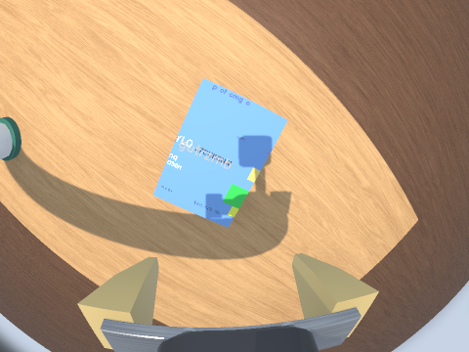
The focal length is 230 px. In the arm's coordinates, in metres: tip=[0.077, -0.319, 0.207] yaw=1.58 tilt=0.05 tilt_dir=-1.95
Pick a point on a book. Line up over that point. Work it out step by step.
Book: at (218, 154)
Going straight down, the gripper lands at: (222, 158)
Gap right in the picture ≈ -0.006 m
Gap up in the picture ≈ 0.006 m
Picture right, in the arm's axes = (cos(yaw), sin(yaw)) = (cos(1.58), sin(1.58)) = (-0.009, 1.000)
Picture up, in the arm's axes = (-sin(yaw), cos(yaw)) = (-1.000, -0.009)
Move = gap right * picture right + gap up * picture up = -0.006 * (-0.009, 1.000) + 0.006 * (-1.000, -0.009) = (-0.006, -0.006) m
New position = tip + move = (0.077, -0.319) + (-0.006, -0.006) = (0.071, -0.325) m
Distance to move = sqrt((-0.006)^2 + (-0.006)^2) = 0.008 m
Lined up before the move (within 0.02 m)? 0.008 < 0.02, so yes
